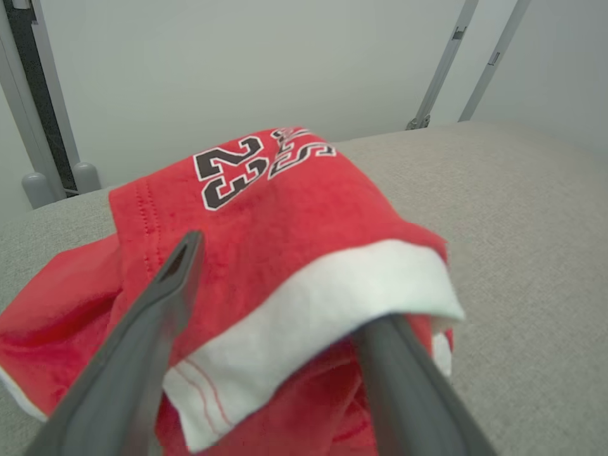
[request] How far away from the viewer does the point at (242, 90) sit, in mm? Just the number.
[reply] 642
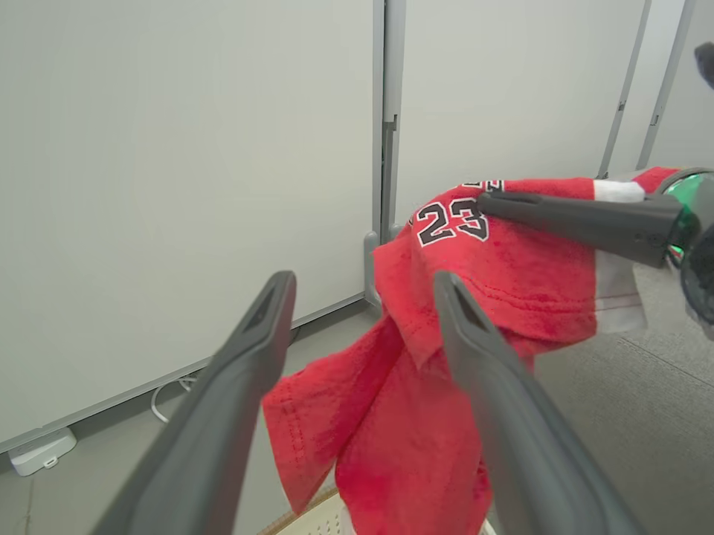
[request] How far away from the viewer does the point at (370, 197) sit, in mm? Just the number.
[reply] 832
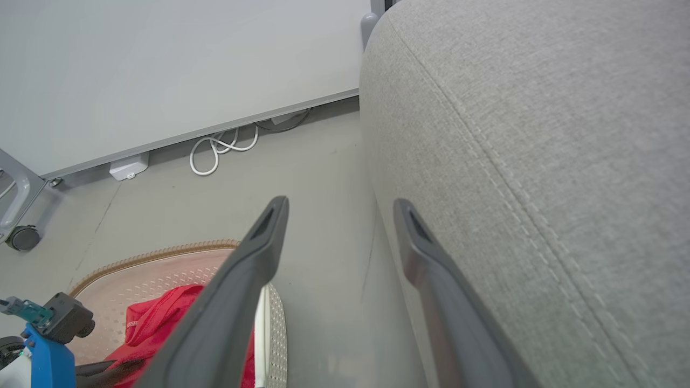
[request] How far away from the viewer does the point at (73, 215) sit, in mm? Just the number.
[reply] 668
